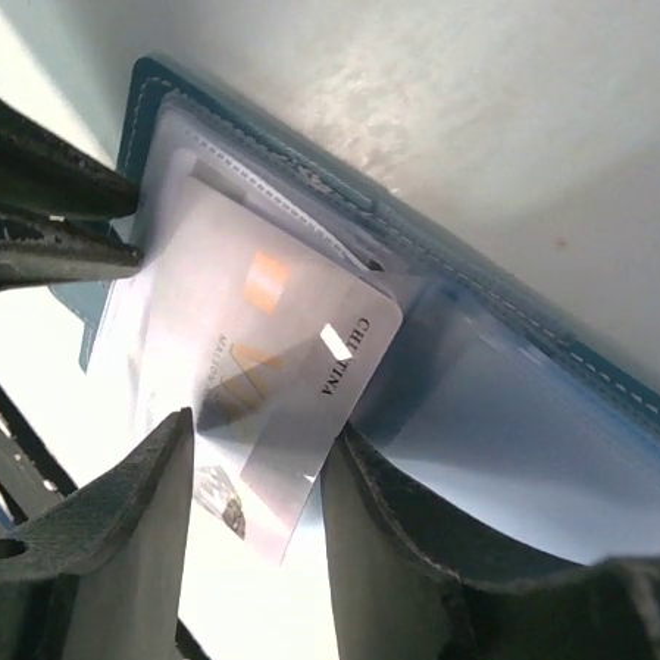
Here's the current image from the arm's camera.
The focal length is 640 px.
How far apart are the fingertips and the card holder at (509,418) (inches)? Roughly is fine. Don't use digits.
Two inches.
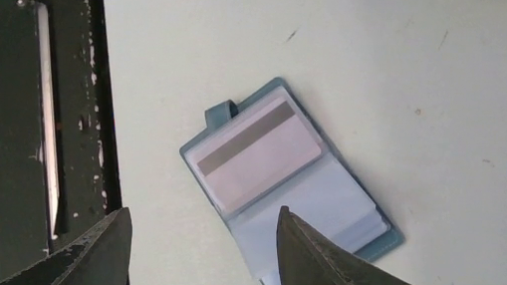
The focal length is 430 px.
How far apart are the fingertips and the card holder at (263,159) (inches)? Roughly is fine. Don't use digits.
Seven inches.
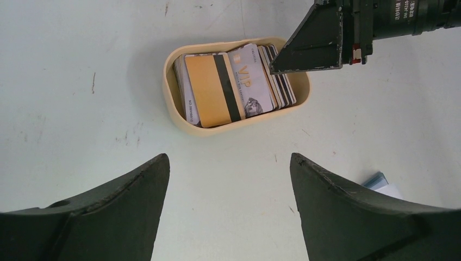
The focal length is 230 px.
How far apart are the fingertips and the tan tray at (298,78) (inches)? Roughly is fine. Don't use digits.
Nine inches.
